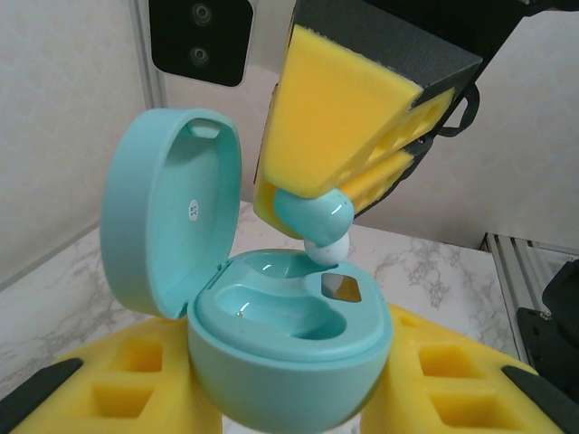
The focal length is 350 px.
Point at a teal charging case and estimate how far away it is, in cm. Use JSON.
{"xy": [288, 354], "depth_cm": 5.2}
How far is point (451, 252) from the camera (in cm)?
63.3
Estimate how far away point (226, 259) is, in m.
0.096
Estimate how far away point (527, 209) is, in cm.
64.5
